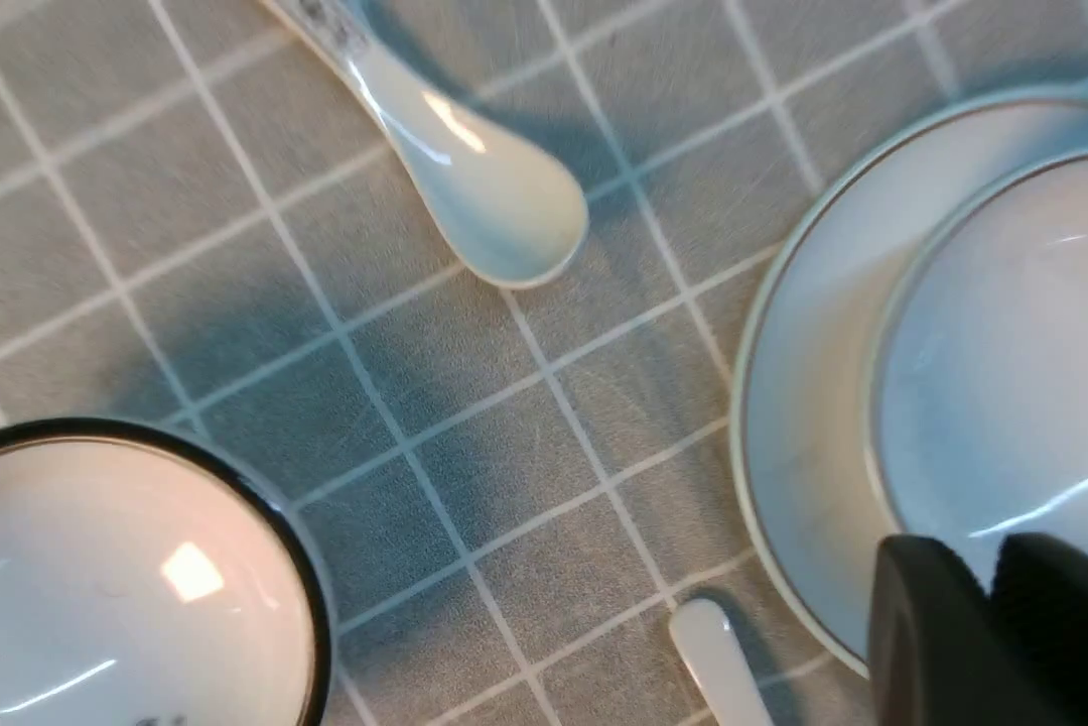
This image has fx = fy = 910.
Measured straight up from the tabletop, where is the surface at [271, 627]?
Its height is 3.6 centimetres.
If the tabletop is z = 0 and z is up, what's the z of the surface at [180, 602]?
It's 2.2 centimetres up.
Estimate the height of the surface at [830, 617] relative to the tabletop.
It's 1.7 centimetres up.
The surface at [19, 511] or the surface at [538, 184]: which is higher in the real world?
It's the surface at [19, 511].
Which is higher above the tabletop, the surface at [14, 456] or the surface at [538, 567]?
It's the surface at [14, 456].
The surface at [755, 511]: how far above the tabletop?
Its height is 1.7 centimetres.
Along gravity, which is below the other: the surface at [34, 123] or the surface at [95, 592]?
The surface at [34, 123] is lower.
